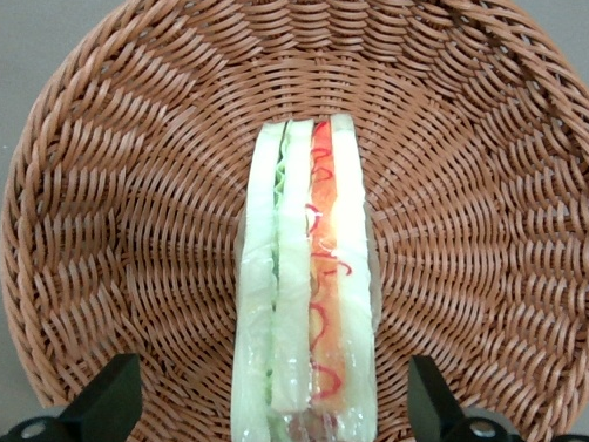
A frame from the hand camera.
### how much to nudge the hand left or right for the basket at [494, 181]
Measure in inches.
right: 4.5 in

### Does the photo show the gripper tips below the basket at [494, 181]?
yes

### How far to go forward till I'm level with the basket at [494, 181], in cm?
about 10.2 cm

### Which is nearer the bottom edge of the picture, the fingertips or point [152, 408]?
point [152, 408]

